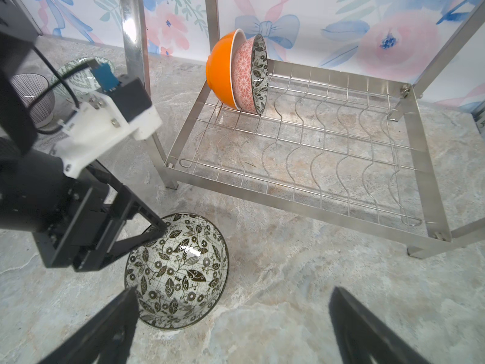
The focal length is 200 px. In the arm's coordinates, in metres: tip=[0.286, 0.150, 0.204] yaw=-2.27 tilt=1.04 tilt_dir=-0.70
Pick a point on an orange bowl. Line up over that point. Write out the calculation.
Orange bowl: at (221, 58)
Where the gripper would land: (232, 312)
Error right in the picture ≈ -0.015 m
Error up in the picture ≈ 0.313 m
Picture right, in the arm's axes = (cos(yaw), sin(yaw)) = (cos(-2.27), sin(-2.27)) = (-0.644, -0.765)
Picture up, in the arm's axes = (-sin(yaw), cos(yaw)) = (0.765, -0.644)
Move = error right * picture right + error up * picture up = -0.015 * (-0.644, -0.765) + 0.313 * (0.765, -0.644) = (0.249, -0.190) m
Goal = tip + move = (0.286, 0.150) + (0.249, -0.190) = (0.535, -0.040) m
Distance to move = sqrt(0.249^2 + (-0.190)^2) = 0.313 m
Already lined up (within 0.02 m)? 0.313 >= 0.02, so no
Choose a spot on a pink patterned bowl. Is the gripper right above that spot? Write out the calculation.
Pink patterned bowl: at (251, 67)
Where the gripper would land: (232, 312)
Error right in the picture ≈ 0.030 m
Error up in the picture ≈ 0.287 m
Picture right, in the arm's axes = (cos(yaw), sin(yaw)) = (cos(-2.27), sin(-2.27)) = (-0.644, -0.765)
Picture up, in the arm's axes = (-sin(yaw), cos(yaw)) = (0.765, -0.644)
Move = error right * picture right + error up * picture up = 0.030 * (-0.644, -0.765) + 0.287 * (0.765, -0.644) = (0.200, -0.208) m
Goal = tip + move = (0.286, 0.150) + (0.200, -0.208) = (0.486, -0.058) m
Distance to move = sqrt(0.200^2 + (-0.208)^2) = 0.289 m
Lined up (within 0.02 m)? 0.289 >= 0.02, so no
